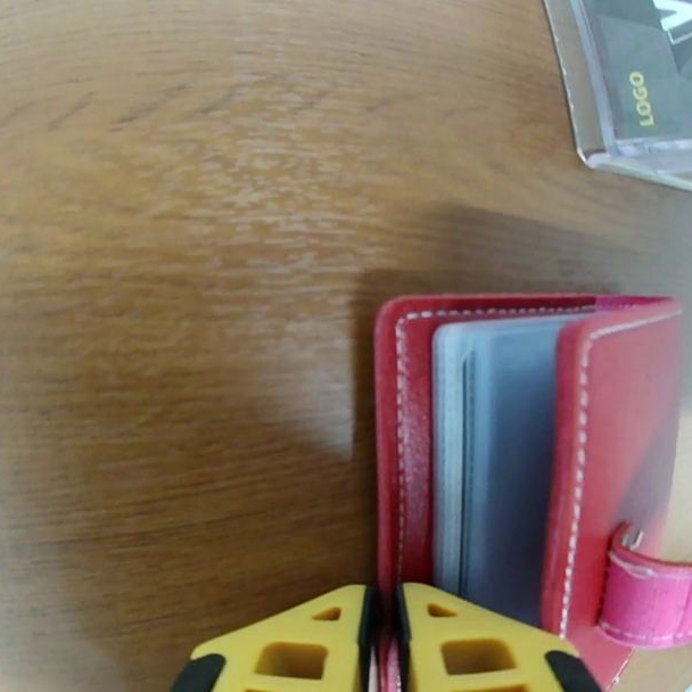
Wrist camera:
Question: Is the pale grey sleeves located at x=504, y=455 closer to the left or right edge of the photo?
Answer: Right.

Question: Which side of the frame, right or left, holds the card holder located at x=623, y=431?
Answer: Right.

